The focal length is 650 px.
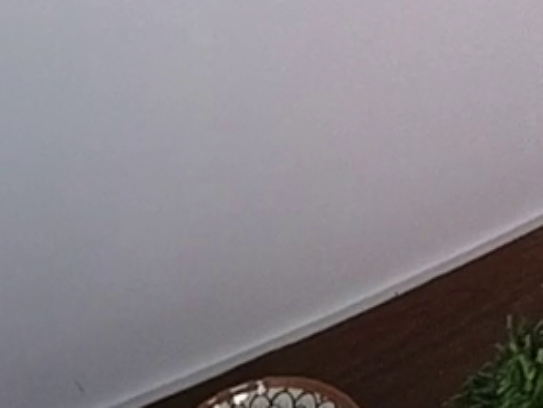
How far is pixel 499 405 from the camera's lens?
0.866 feet

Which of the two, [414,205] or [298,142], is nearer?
[298,142]

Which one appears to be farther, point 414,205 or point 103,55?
point 414,205

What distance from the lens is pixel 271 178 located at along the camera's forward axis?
718 millimetres

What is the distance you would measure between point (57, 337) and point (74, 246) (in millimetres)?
114

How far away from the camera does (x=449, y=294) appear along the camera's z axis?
2.637 ft

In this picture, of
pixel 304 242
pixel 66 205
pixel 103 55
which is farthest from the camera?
pixel 304 242

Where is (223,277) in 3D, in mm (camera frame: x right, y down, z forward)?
(-55, 84, 744)

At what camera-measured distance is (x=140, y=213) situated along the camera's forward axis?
0.669 meters

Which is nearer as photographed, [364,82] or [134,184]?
[134,184]

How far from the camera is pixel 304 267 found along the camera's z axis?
2.577 feet

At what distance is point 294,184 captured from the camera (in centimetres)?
73.3

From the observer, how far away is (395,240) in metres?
0.828

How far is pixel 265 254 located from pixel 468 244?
0.313 meters

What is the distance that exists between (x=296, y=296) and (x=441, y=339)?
0.186 m

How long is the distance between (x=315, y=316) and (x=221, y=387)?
0.527ft

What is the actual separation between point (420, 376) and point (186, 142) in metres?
0.359

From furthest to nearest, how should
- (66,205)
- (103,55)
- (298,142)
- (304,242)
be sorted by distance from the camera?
1. (304,242)
2. (298,142)
3. (66,205)
4. (103,55)

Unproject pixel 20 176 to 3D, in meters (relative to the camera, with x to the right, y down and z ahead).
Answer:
(-0.243, -0.029, 0.599)

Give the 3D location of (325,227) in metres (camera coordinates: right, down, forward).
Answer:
(0.064, 0.027, 0.776)

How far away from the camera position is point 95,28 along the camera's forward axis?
0.576 metres

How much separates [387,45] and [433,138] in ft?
0.460

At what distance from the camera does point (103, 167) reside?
2.075 ft
